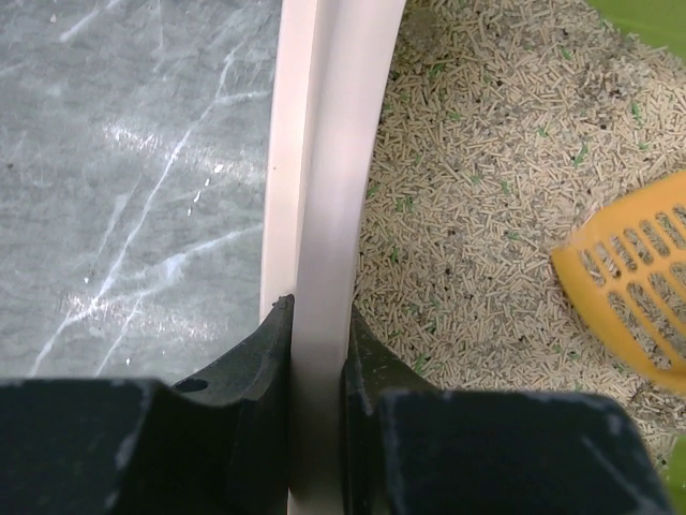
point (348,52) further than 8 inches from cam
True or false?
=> False
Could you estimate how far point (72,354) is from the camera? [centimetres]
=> 23.0 centimetres
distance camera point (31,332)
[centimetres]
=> 22.7 centimetres
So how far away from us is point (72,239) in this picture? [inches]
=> 8.9 inches
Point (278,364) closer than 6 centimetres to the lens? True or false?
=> False
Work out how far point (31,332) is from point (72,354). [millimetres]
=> 24 millimetres
